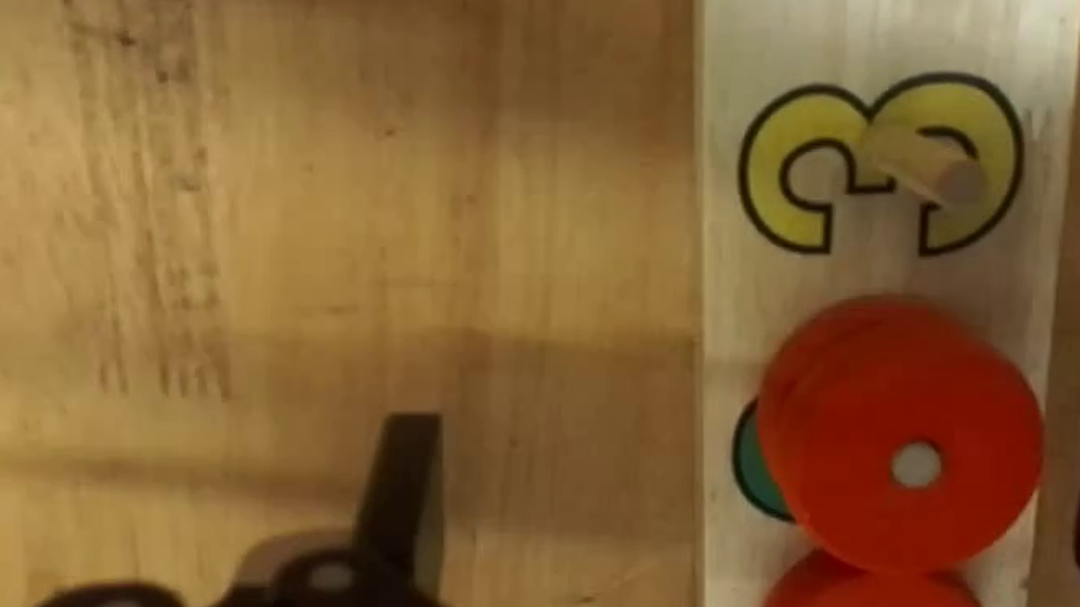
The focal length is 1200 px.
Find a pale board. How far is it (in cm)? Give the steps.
Position in the image: (851, 5)
Edges: (702, 209), (1061, 216)
Apparent size = sqrt((1061 - 702)^2 + (216 - 209)^2) = 359 px
True size ≈ 5.4 cm
Distance from the camera = focal length * true size / apparent size = 1200 * 5.4 / 359 = 18.1 cm
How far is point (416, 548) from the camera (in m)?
0.126
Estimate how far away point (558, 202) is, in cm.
18.7
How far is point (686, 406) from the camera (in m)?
0.199
